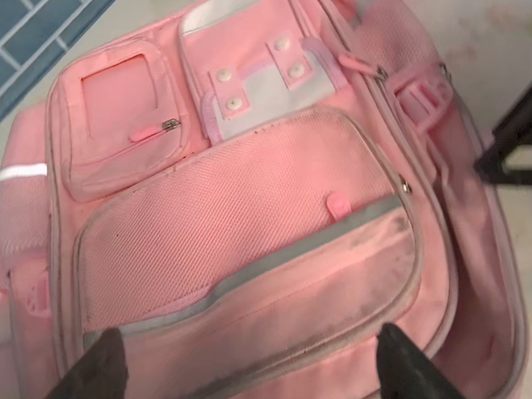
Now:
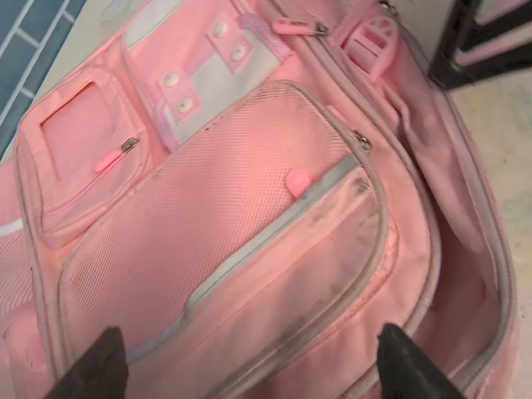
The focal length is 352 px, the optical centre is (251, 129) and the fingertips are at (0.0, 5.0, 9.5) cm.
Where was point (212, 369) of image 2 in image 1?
[235, 354]
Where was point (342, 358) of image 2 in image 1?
[352, 374]
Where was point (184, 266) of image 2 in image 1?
[215, 253]
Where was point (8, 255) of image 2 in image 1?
[25, 196]
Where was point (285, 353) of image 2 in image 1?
[311, 356]
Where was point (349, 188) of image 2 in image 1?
[390, 224]
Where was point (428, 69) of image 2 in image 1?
[479, 156]
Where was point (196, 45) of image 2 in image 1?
[254, 50]
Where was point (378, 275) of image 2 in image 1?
[401, 309]
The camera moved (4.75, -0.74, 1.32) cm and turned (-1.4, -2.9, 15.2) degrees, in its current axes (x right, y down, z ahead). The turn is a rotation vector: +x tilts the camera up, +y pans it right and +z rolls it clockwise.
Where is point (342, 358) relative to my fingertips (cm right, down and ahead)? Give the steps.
In image 1: (352, 374)
Lens distortion: small
With the camera's turn undone = (352, 374) rotated by (1.4, 2.9, -15.2) degrees = (430, 329)
Disparity in x = 430 - 342 = 88 px
Pixels from centre = 430 - 251 = 179 px
Depth = (focal length * move right - pixels from centre * move ahead) / disparity = (352 * 4.75 - 179 * 1.32) / 88 = (1672 - 236.28) / 88 = 1435.72 / 88 = 16.3 cm
Right of the camera: about 4.2 cm
Down from the camera: about 10.0 cm
From the fingertips = (right, down, depth) - fingertips = (4.2, 10.0, 16.3) - (0.0, 5.0, 9.5) = (4.2, 5.0, 6.8) cm
Would closing now pinch that exact spot? no
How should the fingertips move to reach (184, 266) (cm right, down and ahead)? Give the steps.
In image 1: (215, 253)
Lens distortion: small
With the camera's turn undone = (215, 253) rotated by (1.4, 2.9, -15.2) degrees = (265, 246)
Disparity in x = 265 - 184 = 81 px
Pixels from centre = 265 - 251 = 14 px
Depth = (focal length * move right - pixels from centre * move ahead) / disparity = (352 * 4.75 - 14 * 1.32) / 81 = (1672 - 18.48) / 81 = 1653.52 / 81 = 20.4 cm
Right of the camera: about -3.9 cm
Down from the camera: about 7.4 cm
From the fingertips = (right, down, depth) - fingertips = (-3.9, 7.4, 20.4) - (0.0, 5.0, 9.5) = (-3.9, 2.4, 10.9) cm
Would closing now pinch that exact spot? no
